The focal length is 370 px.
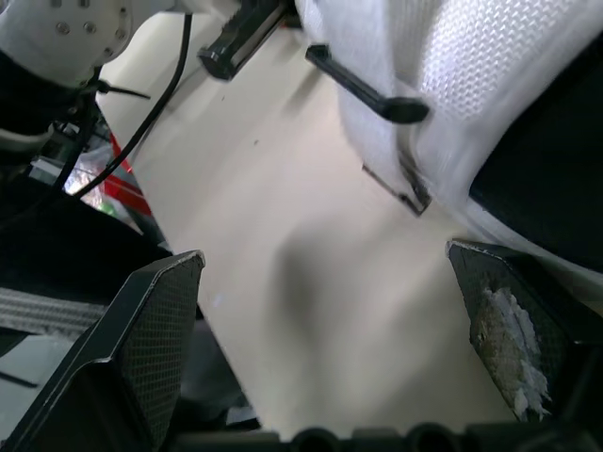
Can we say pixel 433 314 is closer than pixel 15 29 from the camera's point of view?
Yes

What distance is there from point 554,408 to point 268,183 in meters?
0.113

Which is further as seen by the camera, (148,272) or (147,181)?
(147,181)

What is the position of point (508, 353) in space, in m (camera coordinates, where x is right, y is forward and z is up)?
(0.041, 0.072, -0.025)

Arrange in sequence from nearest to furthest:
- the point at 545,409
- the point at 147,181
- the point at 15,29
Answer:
the point at 545,409 → the point at 15,29 → the point at 147,181

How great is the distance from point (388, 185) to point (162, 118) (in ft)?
0.603

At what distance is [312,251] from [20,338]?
0.516m

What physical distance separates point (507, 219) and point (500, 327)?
23mm

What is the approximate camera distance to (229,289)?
13.1 cm

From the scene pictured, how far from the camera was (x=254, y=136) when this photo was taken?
0.541ft

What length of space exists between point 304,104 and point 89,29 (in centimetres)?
10.9

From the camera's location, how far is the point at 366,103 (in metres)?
0.070

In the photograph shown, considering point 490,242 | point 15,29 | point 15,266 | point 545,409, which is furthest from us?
point 15,266

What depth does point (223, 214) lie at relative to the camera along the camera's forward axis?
152 mm

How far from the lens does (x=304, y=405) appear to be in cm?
9.9

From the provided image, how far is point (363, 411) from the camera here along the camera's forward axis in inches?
3.65

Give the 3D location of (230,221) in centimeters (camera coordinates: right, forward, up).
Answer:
(-3.0, 14.8, 0.3)

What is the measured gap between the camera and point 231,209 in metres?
0.151

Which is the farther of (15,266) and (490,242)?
(15,266)

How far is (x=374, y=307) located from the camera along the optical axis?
103mm

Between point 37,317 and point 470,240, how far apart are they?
20.36 inches

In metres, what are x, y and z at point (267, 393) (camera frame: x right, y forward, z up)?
(-0.011, 0.105, -0.048)

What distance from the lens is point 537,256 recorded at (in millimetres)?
75
